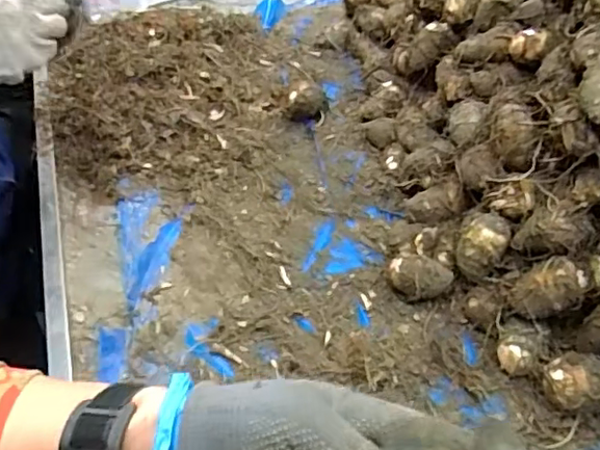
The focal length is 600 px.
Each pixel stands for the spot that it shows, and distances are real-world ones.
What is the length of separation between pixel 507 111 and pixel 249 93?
392 millimetres

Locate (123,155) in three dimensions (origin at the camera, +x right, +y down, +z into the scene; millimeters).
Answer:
(-220, -87, 748)

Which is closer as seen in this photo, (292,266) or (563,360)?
(563,360)

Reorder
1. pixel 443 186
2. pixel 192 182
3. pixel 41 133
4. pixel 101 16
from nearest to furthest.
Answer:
pixel 443 186
pixel 192 182
pixel 41 133
pixel 101 16

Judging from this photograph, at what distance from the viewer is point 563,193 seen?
0.51 meters

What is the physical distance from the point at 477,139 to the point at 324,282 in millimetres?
202

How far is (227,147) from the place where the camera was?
2.468 ft

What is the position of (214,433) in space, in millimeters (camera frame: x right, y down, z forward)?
(-41, 100, 294)

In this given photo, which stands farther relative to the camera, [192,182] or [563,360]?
[192,182]

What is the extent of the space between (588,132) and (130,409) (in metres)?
0.41

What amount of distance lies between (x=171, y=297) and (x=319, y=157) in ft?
0.85

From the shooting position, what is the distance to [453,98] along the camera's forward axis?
63.5 cm

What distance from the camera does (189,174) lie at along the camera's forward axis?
716 mm

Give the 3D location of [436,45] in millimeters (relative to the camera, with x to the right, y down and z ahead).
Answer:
(162, -214, 713)

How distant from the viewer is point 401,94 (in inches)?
30.25

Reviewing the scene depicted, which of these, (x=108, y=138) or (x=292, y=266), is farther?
(x=108, y=138)

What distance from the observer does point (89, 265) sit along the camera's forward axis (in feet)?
2.11

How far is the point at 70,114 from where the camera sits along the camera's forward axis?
2.644 ft

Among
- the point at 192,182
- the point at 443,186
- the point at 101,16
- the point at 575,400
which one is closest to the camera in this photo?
the point at 575,400

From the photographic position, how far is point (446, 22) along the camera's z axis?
0.71m

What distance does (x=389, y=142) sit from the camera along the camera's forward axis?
2.304ft

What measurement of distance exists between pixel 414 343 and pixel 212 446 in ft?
0.93

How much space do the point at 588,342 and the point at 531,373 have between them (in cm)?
5.5
